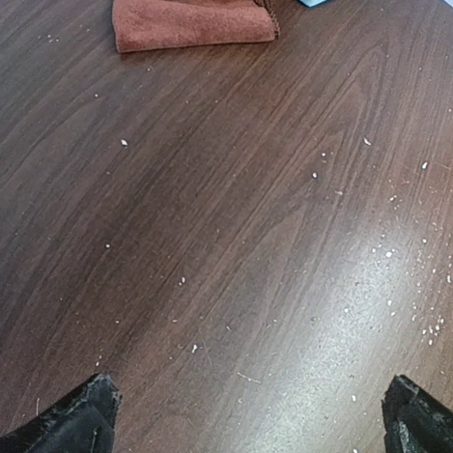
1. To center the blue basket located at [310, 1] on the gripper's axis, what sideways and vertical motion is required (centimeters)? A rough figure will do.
7 centimeters right, then 20 centimeters up
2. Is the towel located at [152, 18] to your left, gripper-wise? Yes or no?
yes
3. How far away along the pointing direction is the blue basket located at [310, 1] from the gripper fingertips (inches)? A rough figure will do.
approx. 12 inches
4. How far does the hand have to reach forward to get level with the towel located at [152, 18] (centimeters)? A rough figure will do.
approx. 22 centimeters
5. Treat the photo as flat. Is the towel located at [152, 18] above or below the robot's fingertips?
above
